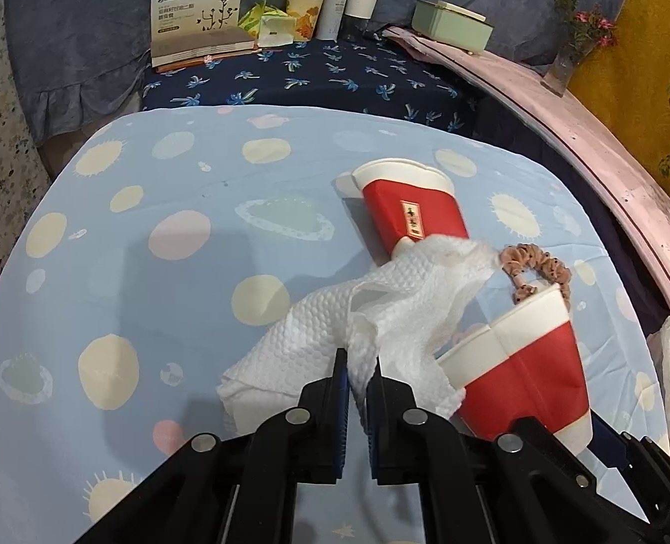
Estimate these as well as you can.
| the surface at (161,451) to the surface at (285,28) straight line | 0.762 m |
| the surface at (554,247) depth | 0.257 m |
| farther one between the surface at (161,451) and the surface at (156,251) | the surface at (156,251) |
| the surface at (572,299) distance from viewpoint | 0.221 m |
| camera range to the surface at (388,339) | 0.123 m |
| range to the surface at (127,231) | 0.195 m |
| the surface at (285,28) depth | 0.529 m |
